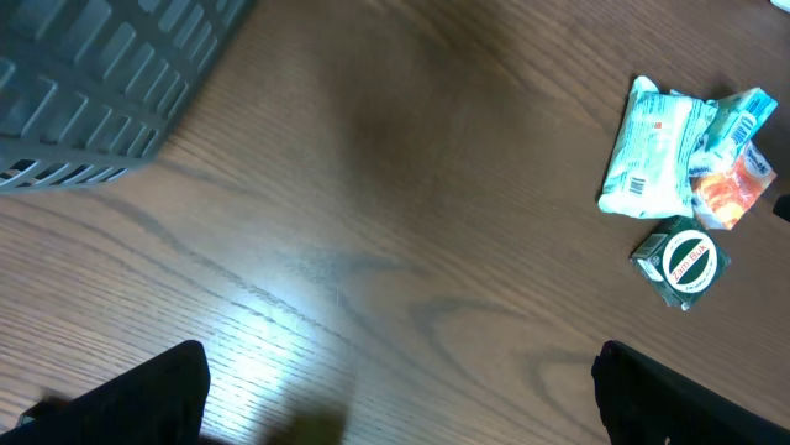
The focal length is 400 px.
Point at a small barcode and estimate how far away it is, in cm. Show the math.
Location: (742, 134)
Opposite edges: (736, 144), (750, 116)
Apparent size = sqrt((750 - 736)^2 + (144 - 116)^2) = 31 px
Real size: about 2.6 cm
Depth = focal length * real size / apparent size = 400 * 2.6 / 31 = 33.5 cm
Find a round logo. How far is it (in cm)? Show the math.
Location: (689, 261)
Opposite edges: (690, 230), (690, 292)
Apparent size = 292 - 230 = 62 px
Real size: about 5.5 cm
Depth = focal length * real size / apparent size = 400 * 5.5 / 62 = 35.5 cm
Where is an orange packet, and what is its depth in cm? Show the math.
Location: (728, 190)
Opposite edges: (697, 216), (766, 164)
Apparent size = sqrt((766 - 697)^2 + (216 - 164)^2) = 86 px
Real size: about 7.8 cm
Depth = focal length * real size / apparent size = 400 * 7.8 / 86 = 36.3 cm
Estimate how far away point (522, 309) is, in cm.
35.6
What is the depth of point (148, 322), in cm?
31.1
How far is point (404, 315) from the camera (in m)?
0.34
